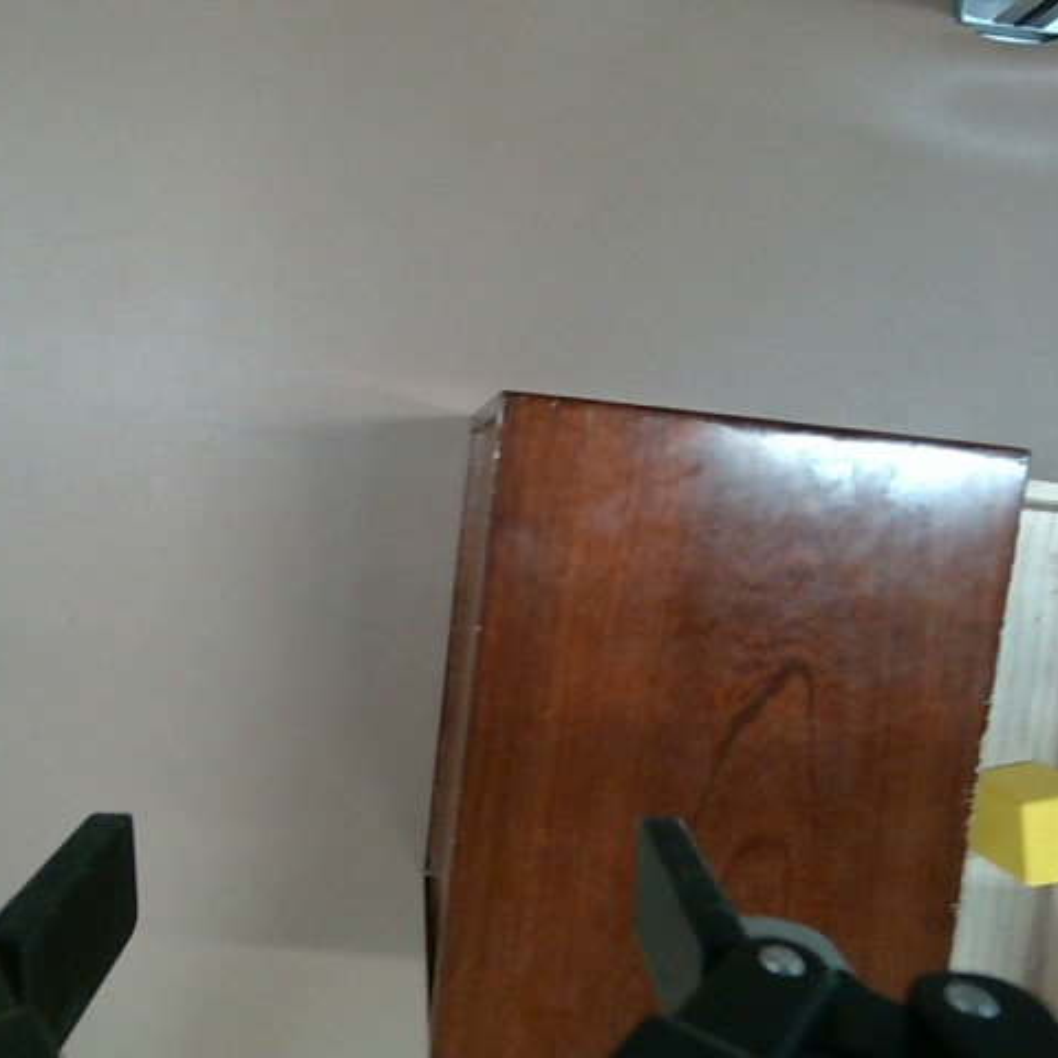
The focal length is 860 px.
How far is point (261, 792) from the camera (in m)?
0.62
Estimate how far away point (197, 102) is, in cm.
58.5
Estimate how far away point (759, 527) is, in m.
0.41
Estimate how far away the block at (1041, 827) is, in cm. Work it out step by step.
Actual span ≈ 7.1 cm
Opposite edges: (1041, 763), (1041, 887)
Span in the image = 887 − 763 = 124 px
Distance from the camera = focal length × actual span ÷ span in the image = 860 × 7.1 ÷ 124 = 49.2 cm
